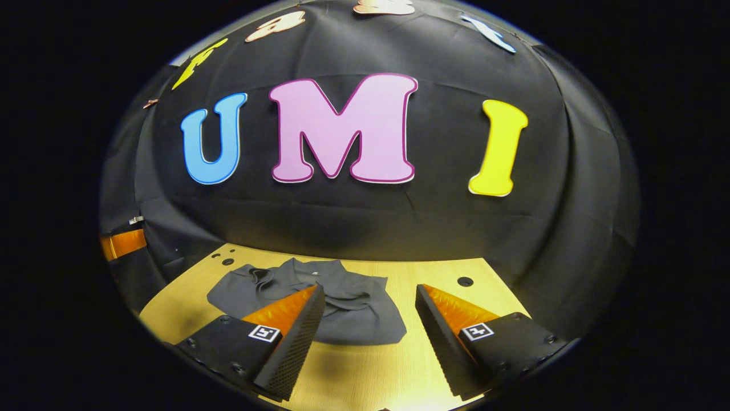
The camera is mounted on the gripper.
What depth does the camera see point <485, 283> at in cm? Digits only. 44
depth from camera for point <450, 326>
Give it in cm. Digits only. 7
Estimate how far from the lens point <357, 253> is. Give it in cm. Digits only. 58
Could you work out the distance between point <337, 134> and point <386, 302> in cm? Digits only. 47
